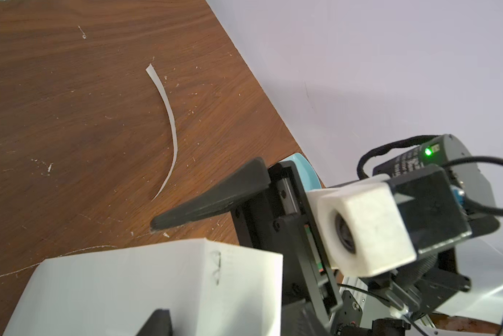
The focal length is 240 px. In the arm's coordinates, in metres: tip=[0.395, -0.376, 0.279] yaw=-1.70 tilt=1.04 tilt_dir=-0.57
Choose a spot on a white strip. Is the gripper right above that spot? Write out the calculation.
White strip: at (150, 69)
Going straight down, the gripper lands at: (233, 313)
Gap right in the picture ≈ 0.003 m
Gap up in the picture ≈ 0.328 m
Picture right, in the arm's axes = (cos(yaw), sin(yaw)) = (cos(-1.70), sin(-1.70)) = (-0.129, -0.992)
Picture up, in the arm's axes = (-sin(yaw), cos(yaw)) = (0.992, -0.129)
Move = gap right * picture right + gap up * picture up = 0.003 * (-0.129, -0.992) + 0.328 * (0.992, -0.129) = (0.325, -0.045) m
Goal = tip + move = (0.395, -0.376) + (0.325, -0.045) = (0.720, -0.421) m
Distance to move = sqrt(0.325^2 + (-0.045)^2) = 0.328 m
Lined up (within 0.02 m)? 0.328 >= 0.02, so no
